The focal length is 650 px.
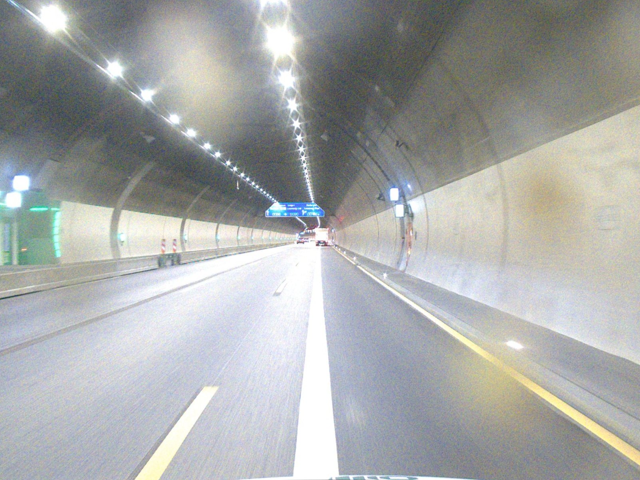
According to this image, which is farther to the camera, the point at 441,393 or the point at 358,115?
the point at 358,115

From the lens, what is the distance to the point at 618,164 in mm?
8669

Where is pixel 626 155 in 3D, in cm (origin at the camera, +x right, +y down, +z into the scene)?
(403, -106, 841)

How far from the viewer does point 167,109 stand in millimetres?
32420

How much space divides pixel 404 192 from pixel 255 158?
30.7 m

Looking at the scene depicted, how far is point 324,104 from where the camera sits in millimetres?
27964

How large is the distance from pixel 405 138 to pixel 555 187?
36.6 feet

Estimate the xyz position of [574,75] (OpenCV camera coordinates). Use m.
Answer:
(3.62, -2.23, 9.11)

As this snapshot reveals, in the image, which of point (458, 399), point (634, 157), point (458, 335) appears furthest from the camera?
point (458, 335)

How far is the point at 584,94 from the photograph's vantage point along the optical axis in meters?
9.13

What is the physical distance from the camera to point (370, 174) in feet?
117

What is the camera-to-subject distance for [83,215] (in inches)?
1382

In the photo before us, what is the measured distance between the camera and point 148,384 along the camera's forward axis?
6755 millimetres

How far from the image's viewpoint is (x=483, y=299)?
1475 cm

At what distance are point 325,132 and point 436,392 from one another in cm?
2863

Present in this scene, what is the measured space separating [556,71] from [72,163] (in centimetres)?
2585

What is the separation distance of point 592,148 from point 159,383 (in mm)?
6770

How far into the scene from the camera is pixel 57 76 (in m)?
22.7

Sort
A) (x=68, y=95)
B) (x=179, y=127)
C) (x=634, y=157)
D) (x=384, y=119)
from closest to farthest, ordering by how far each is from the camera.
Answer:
(x=634, y=157) < (x=384, y=119) < (x=68, y=95) < (x=179, y=127)

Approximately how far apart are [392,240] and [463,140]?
19994 mm

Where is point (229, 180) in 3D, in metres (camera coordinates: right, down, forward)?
(-9.03, -5.66, 65.08)

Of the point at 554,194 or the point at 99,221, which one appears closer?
the point at 554,194

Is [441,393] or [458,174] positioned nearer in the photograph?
[441,393]
